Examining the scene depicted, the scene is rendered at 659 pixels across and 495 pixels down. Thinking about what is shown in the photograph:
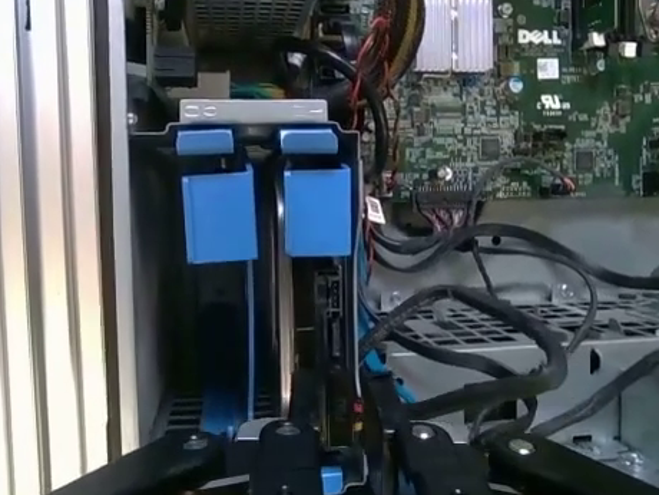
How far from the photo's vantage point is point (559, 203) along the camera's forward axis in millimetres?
350

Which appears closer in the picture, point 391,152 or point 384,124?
point 384,124

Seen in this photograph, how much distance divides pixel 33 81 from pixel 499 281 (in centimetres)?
28.8

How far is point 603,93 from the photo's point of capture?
337 millimetres

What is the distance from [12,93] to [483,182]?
263mm

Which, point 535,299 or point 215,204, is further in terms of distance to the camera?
point 535,299

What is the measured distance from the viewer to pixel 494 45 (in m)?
0.321

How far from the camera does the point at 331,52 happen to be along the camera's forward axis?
0.229 metres

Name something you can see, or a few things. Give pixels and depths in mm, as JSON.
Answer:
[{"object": "case wall", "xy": [125, 271], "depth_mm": 151}, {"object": "disk", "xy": [328, 307], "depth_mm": 180}]

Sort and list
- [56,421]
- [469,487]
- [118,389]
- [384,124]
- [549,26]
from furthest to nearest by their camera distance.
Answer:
[549,26] > [56,421] > [384,124] > [118,389] > [469,487]

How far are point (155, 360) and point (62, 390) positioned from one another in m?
0.120

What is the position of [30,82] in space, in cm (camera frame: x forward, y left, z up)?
(29.3, 16.2, 8.9)

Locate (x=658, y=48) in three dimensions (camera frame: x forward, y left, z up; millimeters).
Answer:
(341, -195, 119)

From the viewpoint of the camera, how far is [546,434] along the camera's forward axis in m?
0.242

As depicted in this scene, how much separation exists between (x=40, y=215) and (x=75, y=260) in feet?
0.099

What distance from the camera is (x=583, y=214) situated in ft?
1.162

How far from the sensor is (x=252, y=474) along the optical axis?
0.095 m

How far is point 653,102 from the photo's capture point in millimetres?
345
